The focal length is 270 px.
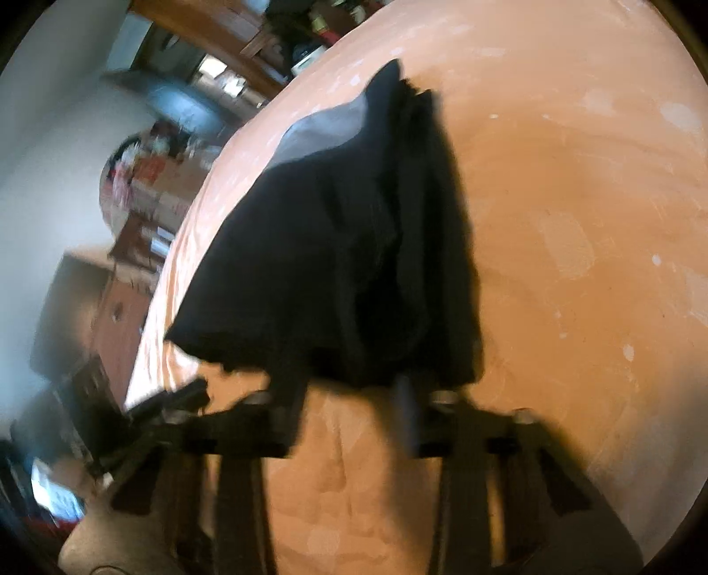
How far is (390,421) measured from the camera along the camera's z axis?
122 millimetres

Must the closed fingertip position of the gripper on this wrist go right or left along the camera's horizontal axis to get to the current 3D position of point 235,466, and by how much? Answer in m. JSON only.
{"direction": "left", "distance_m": 0.031}

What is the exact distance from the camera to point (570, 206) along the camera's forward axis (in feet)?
0.32

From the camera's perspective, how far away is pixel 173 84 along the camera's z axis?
1811mm

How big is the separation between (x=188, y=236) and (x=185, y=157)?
1597 millimetres

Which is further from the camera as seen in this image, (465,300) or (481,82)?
(481,82)

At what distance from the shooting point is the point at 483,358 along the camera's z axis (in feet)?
0.35

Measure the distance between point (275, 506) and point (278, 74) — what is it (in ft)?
7.15

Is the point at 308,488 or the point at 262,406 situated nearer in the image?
the point at 262,406

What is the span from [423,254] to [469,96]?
0.523 feet

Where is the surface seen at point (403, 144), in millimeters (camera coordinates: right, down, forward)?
(39, -104, 181)

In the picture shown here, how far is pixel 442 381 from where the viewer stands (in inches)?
4.31

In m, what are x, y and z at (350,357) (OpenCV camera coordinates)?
(0.000, 0.035, 0.132)

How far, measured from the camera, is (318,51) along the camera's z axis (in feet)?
3.52

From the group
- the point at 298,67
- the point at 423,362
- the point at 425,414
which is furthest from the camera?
the point at 298,67

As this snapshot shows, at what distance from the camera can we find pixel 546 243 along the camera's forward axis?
10.3cm

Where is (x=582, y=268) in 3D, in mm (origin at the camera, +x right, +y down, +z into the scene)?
(101, -7, 86)

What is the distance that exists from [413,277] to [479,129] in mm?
124

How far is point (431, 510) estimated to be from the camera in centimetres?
8.6

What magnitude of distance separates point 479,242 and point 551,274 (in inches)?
1.68

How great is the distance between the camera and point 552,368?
83 millimetres

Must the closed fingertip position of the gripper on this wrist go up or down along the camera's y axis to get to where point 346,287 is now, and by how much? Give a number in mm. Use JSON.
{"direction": "up", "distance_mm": 35}

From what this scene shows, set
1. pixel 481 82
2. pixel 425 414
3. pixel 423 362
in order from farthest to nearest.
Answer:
pixel 481 82
pixel 423 362
pixel 425 414

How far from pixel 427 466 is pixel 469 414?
0.05 metres

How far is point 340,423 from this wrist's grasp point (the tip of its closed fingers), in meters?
0.04

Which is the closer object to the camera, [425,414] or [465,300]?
[425,414]

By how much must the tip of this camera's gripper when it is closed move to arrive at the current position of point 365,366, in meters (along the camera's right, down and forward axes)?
(0.007, 0.003, 0.000)
